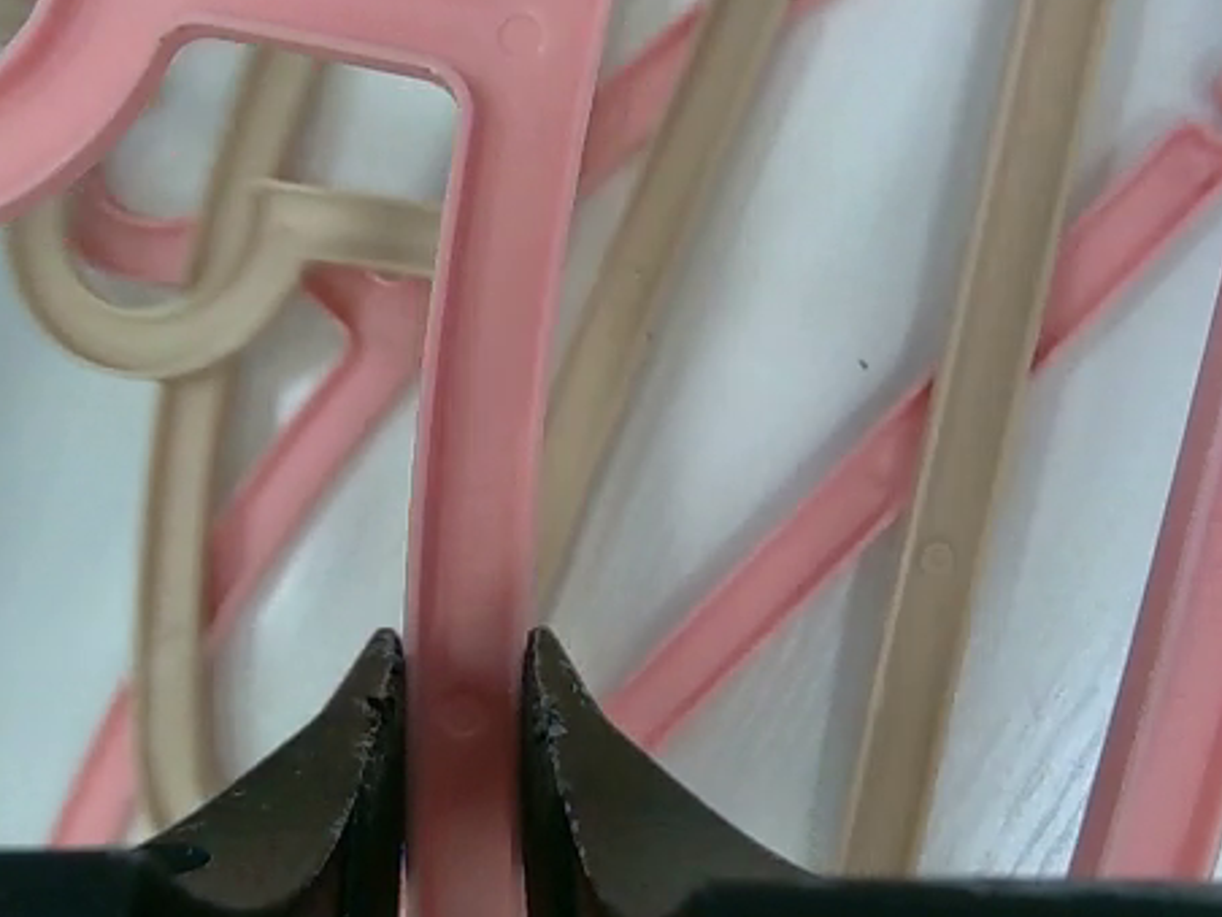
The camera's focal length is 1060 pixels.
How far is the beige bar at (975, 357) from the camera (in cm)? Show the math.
Real size: about 1.4 cm
Opposite edges: (948, 351), (1025, 368)
Size in pixels = sqrt((1025 - 948)^2 + (368 - 351)^2) = 79 px
Distance from the camera = focal length * real size / size in pixels = 1060 * 1.4 / 79 = 18.8 cm
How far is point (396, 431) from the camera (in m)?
0.24
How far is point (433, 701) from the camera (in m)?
0.13
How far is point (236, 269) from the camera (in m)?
0.23
